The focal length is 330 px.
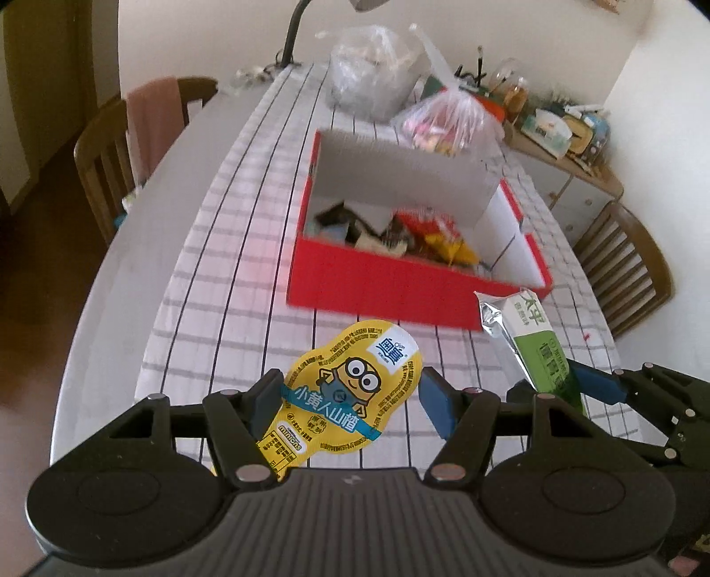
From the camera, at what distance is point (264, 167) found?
0.476 m

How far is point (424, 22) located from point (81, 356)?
3.725ft

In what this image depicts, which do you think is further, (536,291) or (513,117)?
(513,117)

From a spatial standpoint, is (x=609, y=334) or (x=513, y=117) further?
(x=513, y=117)

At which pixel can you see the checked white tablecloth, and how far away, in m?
(231,275), 0.347 m

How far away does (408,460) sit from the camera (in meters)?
0.275

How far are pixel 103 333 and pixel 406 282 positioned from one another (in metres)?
0.309

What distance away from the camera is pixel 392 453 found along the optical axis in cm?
27.6

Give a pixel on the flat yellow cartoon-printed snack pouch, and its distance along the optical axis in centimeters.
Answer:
[350, 391], 14.4 centimeters

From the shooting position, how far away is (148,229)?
0.359 m

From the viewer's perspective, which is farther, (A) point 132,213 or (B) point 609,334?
(B) point 609,334

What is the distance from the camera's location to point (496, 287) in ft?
0.968

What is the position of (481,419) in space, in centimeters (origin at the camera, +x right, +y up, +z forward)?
(3.5, -3.3, 8.0)

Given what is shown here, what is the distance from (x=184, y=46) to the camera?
0.726 metres

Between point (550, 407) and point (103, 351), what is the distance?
0.353 metres

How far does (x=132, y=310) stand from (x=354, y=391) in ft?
0.901

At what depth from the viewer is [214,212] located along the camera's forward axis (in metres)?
0.396

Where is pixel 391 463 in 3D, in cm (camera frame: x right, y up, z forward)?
(3.6, -15.0, 27.0)

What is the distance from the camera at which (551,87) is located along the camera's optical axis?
2.798ft
